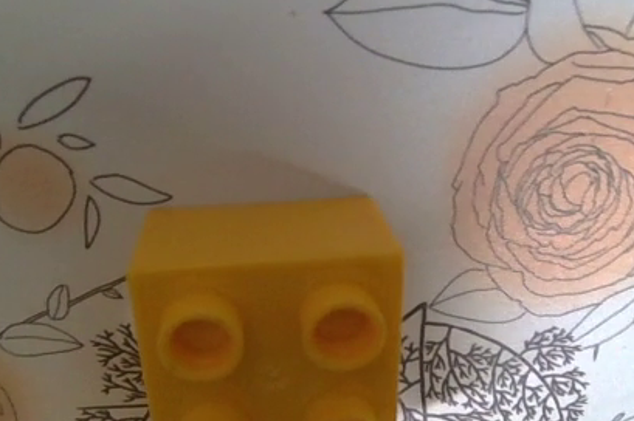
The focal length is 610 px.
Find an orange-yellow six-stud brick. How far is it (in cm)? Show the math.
Location: (270, 389)
Opposite edges: (148, 392), (397, 376)
Apparent size = √((397 − 148)² + (392 − 376)²) = 250 px
True size ≈ 3.1 cm
Depth = focal length × true size ÷ apparent size = 610 × 3.1 ÷ 250 = 7.6 cm
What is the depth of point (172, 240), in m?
0.075
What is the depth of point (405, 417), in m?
0.104
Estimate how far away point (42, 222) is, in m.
0.083
